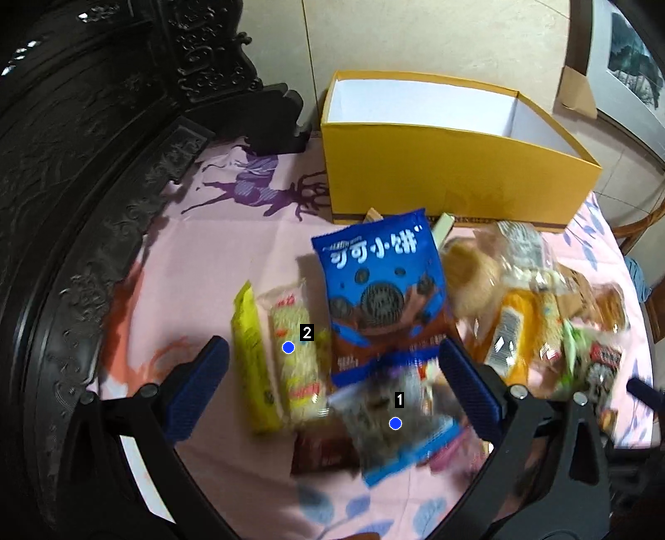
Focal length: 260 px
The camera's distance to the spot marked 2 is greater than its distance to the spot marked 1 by 2.0 inches.
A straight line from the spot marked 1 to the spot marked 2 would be 3.8 inches long.
